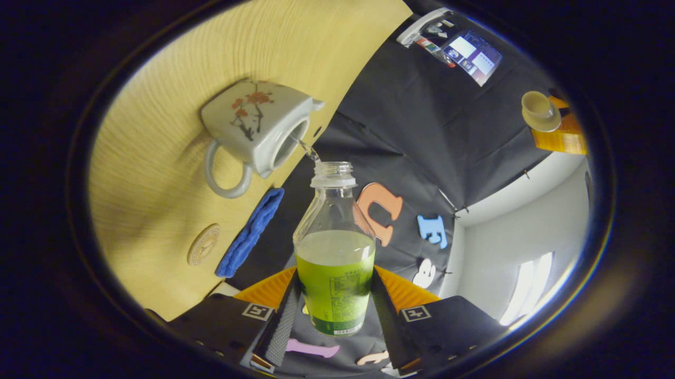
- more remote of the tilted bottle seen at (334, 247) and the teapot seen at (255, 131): the tilted bottle
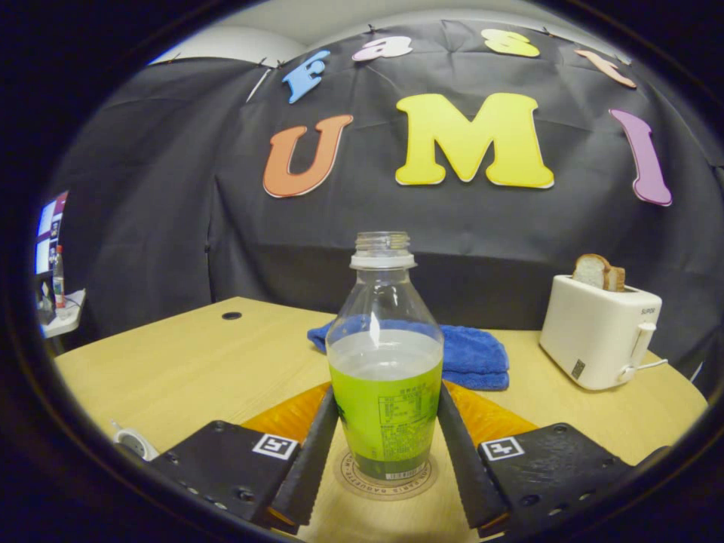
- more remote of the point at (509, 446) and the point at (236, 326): the point at (236, 326)
